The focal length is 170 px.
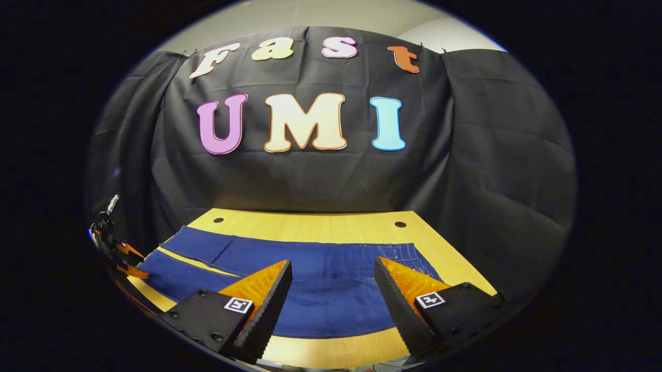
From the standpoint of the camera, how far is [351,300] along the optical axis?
1.003ft

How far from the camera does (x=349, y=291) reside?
1.106ft

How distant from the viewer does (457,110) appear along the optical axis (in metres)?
0.680

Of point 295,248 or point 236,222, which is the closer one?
point 295,248

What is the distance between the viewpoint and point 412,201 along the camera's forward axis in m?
0.864

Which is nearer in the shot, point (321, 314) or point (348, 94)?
point (321, 314)

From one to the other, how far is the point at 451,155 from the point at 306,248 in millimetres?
977

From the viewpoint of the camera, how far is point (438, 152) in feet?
2.534

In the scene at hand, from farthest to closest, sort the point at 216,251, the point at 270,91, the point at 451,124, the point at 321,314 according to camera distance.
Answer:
the point at 451,124 > the point at 270,91 > the point at 216,251 > the point at 321,314

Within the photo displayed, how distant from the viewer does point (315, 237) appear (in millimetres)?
608

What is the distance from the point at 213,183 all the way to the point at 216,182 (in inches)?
1.03

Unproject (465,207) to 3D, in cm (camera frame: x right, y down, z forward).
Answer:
(76.6, 11.3, 71.7)

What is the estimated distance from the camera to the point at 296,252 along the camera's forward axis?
0.495 metres

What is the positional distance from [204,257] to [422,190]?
3.559 ft

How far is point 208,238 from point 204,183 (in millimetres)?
380

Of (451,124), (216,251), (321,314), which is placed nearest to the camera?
(321,314)

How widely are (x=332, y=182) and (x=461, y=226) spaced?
81.0 cm

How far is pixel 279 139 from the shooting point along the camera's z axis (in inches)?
27.08

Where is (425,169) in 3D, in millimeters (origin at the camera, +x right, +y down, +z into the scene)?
(518, -128, 798)

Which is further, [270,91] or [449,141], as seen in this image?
[449,141]

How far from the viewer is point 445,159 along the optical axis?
80.7cm

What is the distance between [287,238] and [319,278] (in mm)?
254

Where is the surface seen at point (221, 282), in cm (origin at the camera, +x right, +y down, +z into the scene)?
(-29.0, 27.8, 30.2)
